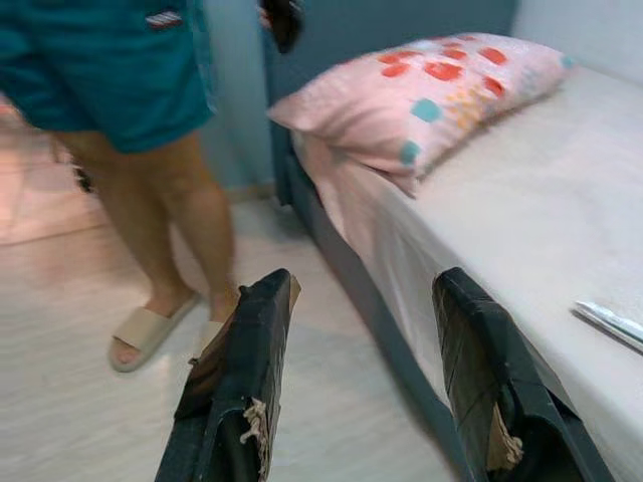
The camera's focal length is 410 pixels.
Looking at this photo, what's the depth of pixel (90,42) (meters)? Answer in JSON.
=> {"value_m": 0.501}
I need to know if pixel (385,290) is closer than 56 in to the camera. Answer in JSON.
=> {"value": true}
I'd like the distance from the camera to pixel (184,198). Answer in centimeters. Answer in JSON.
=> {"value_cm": 80.3}
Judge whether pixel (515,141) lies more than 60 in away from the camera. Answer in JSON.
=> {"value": false}
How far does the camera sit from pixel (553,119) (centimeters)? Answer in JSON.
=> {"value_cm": 91.5}
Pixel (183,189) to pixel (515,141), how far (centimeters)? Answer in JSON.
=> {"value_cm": 67.1}
